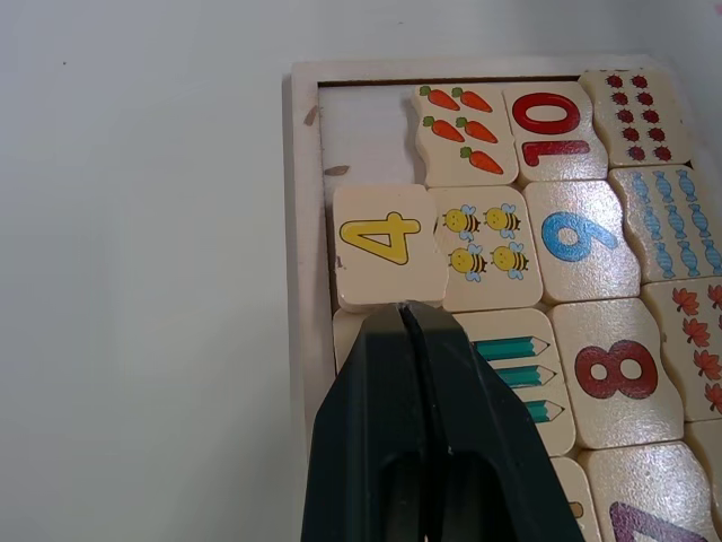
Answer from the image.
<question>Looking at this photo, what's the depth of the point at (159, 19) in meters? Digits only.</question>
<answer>0.146</answer>
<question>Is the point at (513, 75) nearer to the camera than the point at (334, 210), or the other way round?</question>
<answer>point at (334, 210)</answer>
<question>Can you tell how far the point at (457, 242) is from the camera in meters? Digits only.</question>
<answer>0.120</answer>
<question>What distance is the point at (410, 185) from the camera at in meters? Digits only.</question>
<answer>0.125</answer>
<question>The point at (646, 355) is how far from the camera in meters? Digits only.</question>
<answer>0.112</answer>
